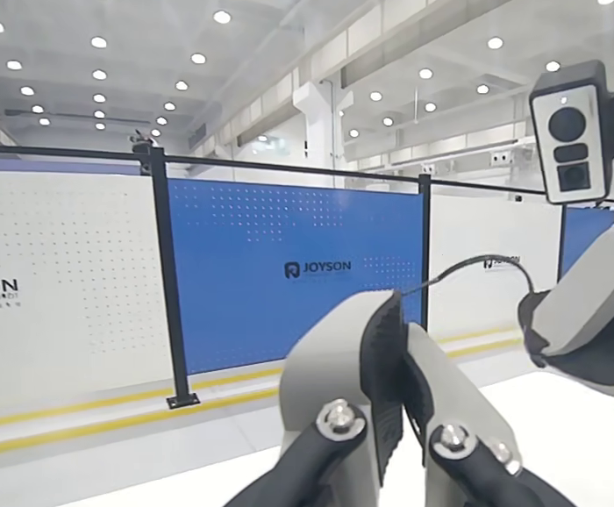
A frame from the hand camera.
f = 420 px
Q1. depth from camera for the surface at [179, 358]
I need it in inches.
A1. 81.4 in

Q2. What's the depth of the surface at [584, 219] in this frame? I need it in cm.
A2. 314.9 cm

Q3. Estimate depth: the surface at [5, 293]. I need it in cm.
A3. 186.5 cm

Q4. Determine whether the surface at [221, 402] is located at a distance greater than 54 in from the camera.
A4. yes

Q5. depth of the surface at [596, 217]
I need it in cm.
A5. 320.2 cm

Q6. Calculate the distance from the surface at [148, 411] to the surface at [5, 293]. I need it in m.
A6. 0.733 m

